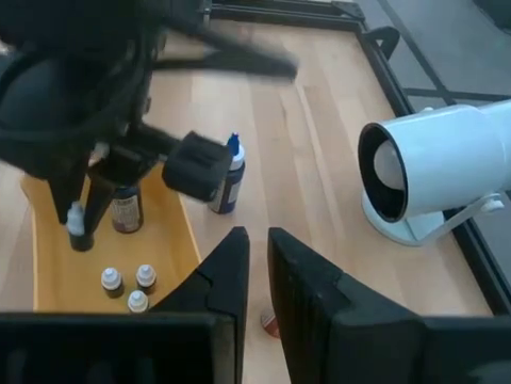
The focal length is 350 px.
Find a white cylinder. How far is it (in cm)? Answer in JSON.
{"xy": [474, 150], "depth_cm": 31.6}
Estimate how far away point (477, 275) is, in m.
0.405
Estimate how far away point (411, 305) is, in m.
0.379
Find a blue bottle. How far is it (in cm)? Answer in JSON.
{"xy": [226, 201], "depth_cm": 39.9}
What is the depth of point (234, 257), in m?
0.083
